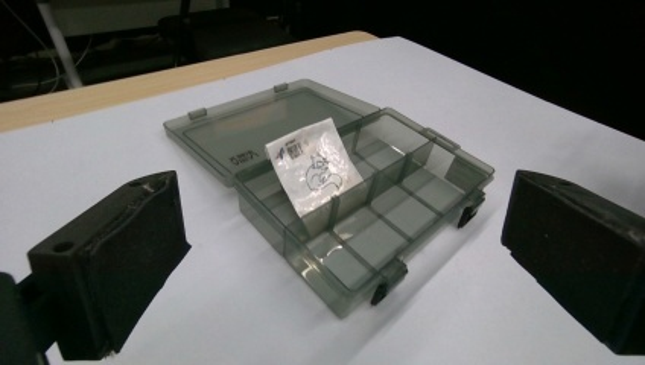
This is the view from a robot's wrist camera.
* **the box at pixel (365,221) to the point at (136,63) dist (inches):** 70.7
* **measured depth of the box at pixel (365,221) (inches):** 11.5
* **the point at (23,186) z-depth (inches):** 10.7
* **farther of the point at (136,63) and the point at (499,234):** point at (136,63)
